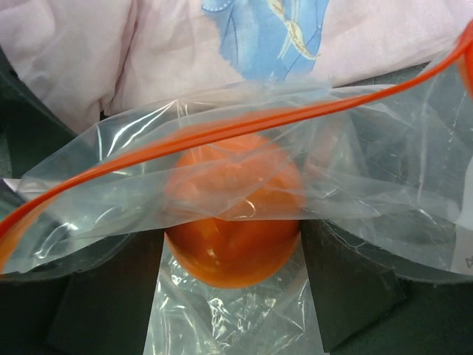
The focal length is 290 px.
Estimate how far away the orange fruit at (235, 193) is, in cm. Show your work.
Real size ≈ 7.0 cm
Endpoints: (235, 137), (235, 287)
Size in the image = 287 - 137 = 150 px
Depth = focal length · real size / size in the image = 290 · 7.0 / 150 = 13.5 cm
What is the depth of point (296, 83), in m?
0.181
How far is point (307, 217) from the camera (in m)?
0.135
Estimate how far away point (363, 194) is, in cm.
16.5
